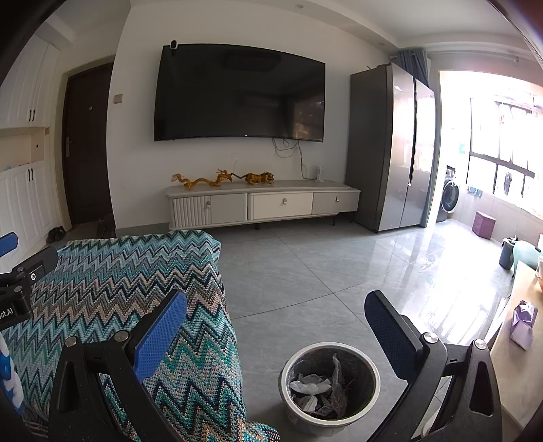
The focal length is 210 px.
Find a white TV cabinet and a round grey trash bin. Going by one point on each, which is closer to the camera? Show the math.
White TV cabinet: at (261, 202), depth ~ 170.5 cm
Round grey trash bin: at (331, 385), depth ~ 42.7 cm
Compare the depths: 42.7 < 170.5
Answer: round grey trash bin
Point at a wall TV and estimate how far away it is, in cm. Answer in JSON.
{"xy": [237, 94], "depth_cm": 149.4}
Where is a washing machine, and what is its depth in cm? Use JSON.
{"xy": [450, 196], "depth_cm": 238.7}
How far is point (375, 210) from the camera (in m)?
1.93
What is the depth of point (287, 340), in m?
0.81
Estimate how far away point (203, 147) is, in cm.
160.2
